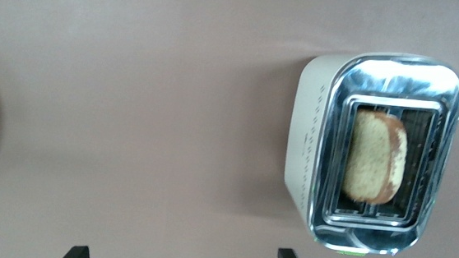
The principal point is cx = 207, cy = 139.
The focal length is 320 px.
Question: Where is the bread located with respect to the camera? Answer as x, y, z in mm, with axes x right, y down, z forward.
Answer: (186, 19, 353)

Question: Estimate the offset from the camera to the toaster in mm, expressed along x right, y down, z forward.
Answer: (133, -1, 438)

